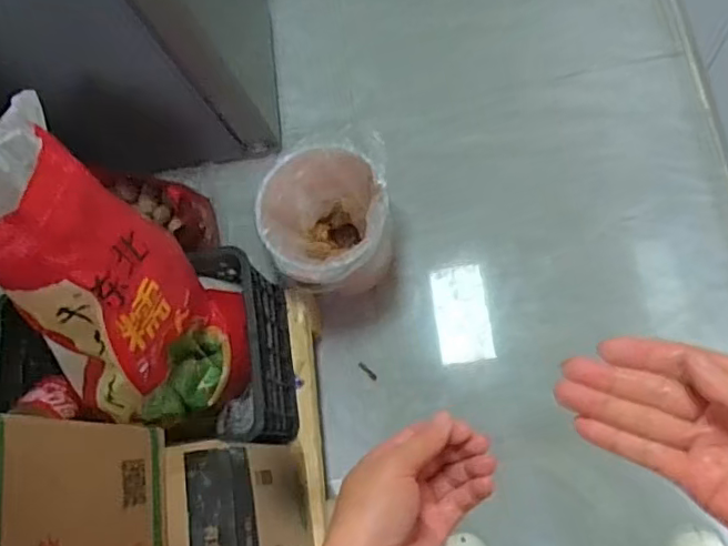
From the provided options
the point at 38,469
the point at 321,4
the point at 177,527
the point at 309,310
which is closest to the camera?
the point at 38,469

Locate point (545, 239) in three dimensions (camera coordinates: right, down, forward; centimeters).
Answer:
(38.8, -7.2, 134.0)

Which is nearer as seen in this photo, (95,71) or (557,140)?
(95,71)

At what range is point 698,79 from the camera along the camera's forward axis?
4.490ft

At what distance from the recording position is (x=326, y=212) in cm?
132.7

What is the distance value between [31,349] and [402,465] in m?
0.947

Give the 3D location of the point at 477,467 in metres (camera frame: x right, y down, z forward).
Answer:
(0.073, 0.125, 0.403)

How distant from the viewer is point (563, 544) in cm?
112.1

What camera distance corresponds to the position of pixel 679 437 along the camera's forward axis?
0.333 meters

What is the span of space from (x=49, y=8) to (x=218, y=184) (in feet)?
1.566

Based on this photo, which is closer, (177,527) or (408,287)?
(177,527)

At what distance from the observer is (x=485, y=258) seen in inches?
53.20

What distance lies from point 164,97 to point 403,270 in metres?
0.614

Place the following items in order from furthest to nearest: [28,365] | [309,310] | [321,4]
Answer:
[321,4]
[309,310]
[28,365]

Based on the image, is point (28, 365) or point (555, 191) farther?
point (555, 191)

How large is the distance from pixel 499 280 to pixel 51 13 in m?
0.991

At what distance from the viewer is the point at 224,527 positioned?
760 mm

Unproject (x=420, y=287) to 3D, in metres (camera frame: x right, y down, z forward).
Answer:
(0.121, 0.032, 1.349)

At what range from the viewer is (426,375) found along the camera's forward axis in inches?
51.51

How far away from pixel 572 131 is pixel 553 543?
0.817m

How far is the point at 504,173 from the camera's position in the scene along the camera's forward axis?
1.348 meters

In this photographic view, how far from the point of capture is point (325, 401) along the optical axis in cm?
129.0

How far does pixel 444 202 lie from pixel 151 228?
2.374 ft
